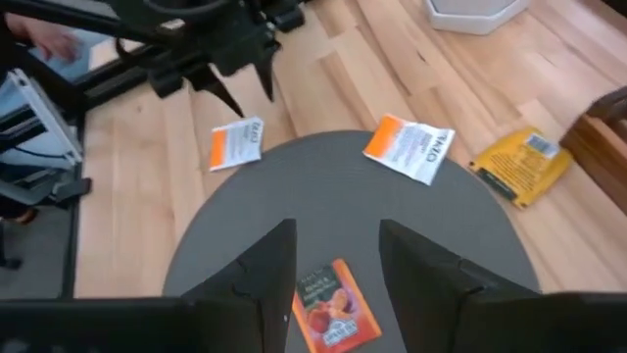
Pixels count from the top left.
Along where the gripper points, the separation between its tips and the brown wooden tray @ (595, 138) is 167 mm.
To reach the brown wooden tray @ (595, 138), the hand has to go right.
